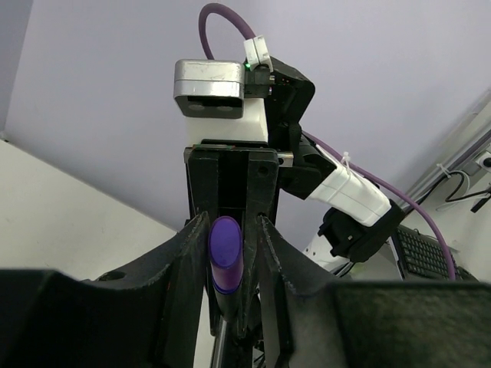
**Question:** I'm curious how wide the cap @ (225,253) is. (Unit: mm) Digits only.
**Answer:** 14

